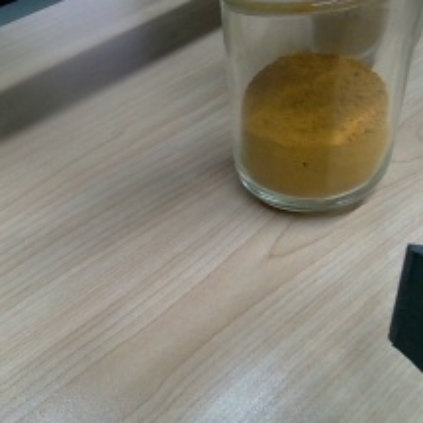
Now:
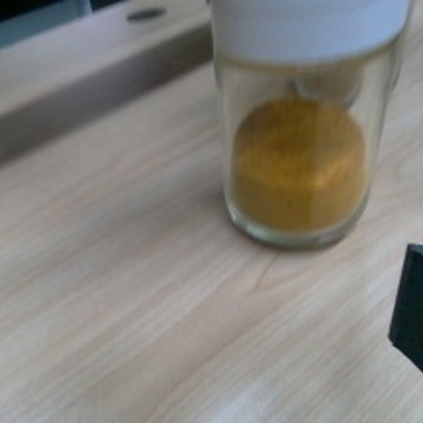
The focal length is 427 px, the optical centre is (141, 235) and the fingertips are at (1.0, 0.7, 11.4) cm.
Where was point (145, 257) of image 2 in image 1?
[152, 227]
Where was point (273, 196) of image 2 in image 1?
[286, 158]
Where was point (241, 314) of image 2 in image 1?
[254, 283]
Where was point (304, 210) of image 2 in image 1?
[320, 171]
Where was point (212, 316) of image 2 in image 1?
[223, 286]
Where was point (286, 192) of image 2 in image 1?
[301, 153]
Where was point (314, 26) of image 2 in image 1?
out of view
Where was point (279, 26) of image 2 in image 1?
out of view
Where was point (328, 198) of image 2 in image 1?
[346, 158]
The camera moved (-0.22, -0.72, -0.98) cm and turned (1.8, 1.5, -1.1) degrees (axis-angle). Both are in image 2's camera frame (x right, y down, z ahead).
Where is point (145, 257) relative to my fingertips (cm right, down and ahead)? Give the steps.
Match in image 1: (152, 227)
Lens distortion: small
Corrected for the turn = (152, 227) rotated by (-1.8, -1.5, 1.1) degrees = (141, 241)
Shift in y = 241 - 257 = -16 px
Pixels from centre = 241 - 235 = 6 px
Depth = (focal length * move down - pixels from centre * move ahead) / shift = (427 * (-0.72) - 6 * (-0.98)) / (-16) = (-307.44 - (-5.88)) / (-16) = -301.56 / (-16) = 18.8 cm
Right of the camera = (x - centre x) * depth / focal length = (145 - 141) * 18.8 / 427 = 0.2 cm
Down from the camera = (y - centre y) * depth / focal length = (257 - 235) * 18.8 / 427 = 1.0 cm
From the fingertips = (right, down, depth) - fingertips = (0.2, 1.0, 18.8) - (1.0, 0.7, 11.4) = (-0.8, 0.3, 7.4) cm
If I closed now, would that point be between the fingertips? no
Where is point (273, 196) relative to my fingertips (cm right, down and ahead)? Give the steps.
Match in image 1: (286, 158)
Lens distortion: small
Corrected for the turn = (286, 158) rotated by (-1.8, -1.5, 1.1) degrees = (274, 175)
Shift in y = 175 - 196 = -21 px
Pixels from centre = 175 - 235 = -60 px
Depth = (focal length * move down - pixels from centre * move ahead) / shift = (427 * (-0.72) - (-60) * (-0.98)) / (-21) = (-307.44 - 58.8) / (-21) = -366.24 / (-21) = 17.4 cm
Right of the camera = (x - centre x) * depth / focal length = (273 - 141) * 17.4 / 427 = 5.4 cm
Down from the camera = (y - centre y) * depth / focal length = (196 - 235) * 17.4 / 427 = -1.6 cm
From the fingertips = (right, down, depth) - fingertips = (5.4, -1.6, 17.4) - (1.0, 0.7, 11.4) = (4.4, -2.3, 6.0) cm
If I closed now, would that point be between the fingertips? no
